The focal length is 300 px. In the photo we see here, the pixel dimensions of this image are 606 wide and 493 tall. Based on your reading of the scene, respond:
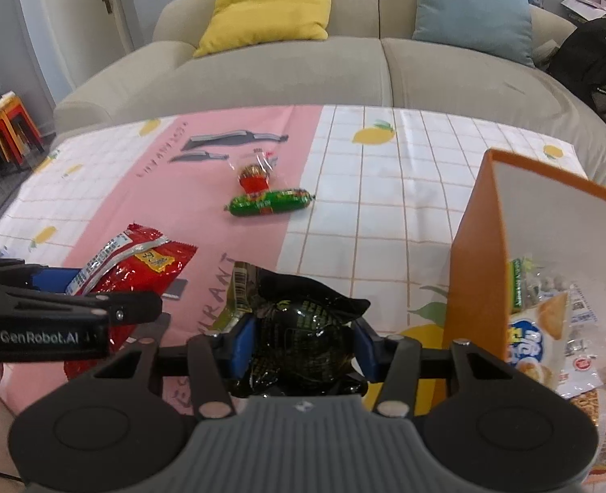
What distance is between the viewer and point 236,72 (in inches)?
25.34

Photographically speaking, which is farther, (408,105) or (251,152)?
(408,105)

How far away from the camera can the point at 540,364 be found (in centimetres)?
12.7

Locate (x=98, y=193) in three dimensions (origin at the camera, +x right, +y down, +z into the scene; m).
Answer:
(-0.325, -0.085, 0.398)

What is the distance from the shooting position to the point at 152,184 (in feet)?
1.27

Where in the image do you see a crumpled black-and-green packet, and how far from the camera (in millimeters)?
[306, 334], 122 millimeters

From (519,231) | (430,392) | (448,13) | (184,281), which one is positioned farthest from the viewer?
(448,13)

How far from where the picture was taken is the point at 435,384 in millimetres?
191

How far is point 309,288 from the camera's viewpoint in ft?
0.43

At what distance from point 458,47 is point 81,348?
3.658 ft

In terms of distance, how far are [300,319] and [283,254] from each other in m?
0.16

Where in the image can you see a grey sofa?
[350, 70]

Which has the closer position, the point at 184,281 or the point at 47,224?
the point at 184,281

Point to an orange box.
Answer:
(476,269)

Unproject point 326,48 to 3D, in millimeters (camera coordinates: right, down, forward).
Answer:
(62, -540, 700)

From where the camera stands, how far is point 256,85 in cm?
58.0

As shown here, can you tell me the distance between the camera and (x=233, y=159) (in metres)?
0.40

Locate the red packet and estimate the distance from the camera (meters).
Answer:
(136,261), 0.164 meters

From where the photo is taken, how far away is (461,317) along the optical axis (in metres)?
0.18

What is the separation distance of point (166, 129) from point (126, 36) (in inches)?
104.88

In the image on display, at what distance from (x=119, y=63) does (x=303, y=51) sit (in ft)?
2.29
